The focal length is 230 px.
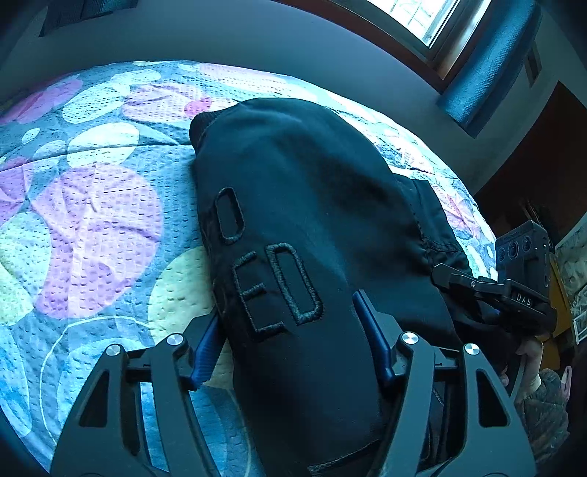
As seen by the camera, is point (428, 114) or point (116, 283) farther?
point (428, 114)

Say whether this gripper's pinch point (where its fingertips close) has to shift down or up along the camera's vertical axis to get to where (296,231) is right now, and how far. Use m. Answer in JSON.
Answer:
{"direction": "up", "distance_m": 0.038}

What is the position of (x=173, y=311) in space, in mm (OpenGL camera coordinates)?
(-75, -46, -124)

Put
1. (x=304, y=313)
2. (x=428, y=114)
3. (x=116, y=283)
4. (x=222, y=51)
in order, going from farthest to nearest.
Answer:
(x=428, y=114) → (x=222, y=51) → (x=116, y=283) → (x=304, y=313)

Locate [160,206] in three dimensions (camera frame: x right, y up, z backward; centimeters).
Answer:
(-10.7, 2.6, -16.1)

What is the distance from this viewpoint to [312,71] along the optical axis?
546mm

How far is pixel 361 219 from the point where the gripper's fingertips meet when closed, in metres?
0.076

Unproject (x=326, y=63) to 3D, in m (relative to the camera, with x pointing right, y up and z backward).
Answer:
(0.103, 0.528, -0.533)

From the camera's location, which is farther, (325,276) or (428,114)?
(428,114)

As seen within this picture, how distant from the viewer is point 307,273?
9.5 centimetres

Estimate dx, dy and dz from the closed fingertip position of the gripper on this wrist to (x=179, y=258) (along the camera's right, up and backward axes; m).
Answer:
(-0.079, 0.020, -0.015)

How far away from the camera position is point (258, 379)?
78 millimetres

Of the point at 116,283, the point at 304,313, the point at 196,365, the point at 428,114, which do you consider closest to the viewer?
the point at 196,365

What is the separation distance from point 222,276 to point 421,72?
1.016 meters

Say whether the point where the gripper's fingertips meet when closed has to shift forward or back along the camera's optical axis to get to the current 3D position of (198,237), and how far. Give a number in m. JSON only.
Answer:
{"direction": "forward", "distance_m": 0.031}

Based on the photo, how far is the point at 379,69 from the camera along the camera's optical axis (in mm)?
581

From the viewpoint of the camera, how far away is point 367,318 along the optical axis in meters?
0.091

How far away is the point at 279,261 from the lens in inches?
3.83

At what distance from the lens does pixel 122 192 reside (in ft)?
0.492

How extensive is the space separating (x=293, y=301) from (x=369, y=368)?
0.138ft

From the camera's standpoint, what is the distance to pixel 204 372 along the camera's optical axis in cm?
6.9

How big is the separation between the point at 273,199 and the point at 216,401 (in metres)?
0.120

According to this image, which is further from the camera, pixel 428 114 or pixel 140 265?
pixel 428 114

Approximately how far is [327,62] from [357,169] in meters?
0.606

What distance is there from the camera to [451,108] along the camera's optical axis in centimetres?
71.4

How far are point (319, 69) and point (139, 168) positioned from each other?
62.3cm

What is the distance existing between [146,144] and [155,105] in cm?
8.3
